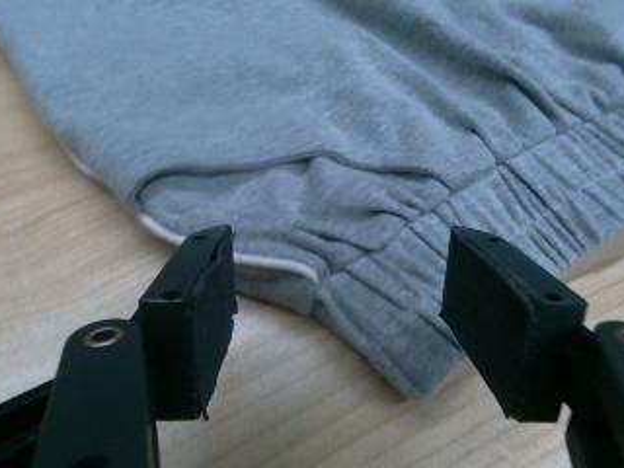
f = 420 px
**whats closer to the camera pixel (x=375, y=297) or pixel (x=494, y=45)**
Pixel (x=375, y=297)

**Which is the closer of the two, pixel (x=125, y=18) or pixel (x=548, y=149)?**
Pixel (x=548, y=149)

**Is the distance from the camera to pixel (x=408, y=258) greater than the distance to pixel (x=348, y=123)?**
No

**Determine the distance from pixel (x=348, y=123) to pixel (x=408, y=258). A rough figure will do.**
64 mm

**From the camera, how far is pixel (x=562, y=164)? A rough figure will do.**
159 mm

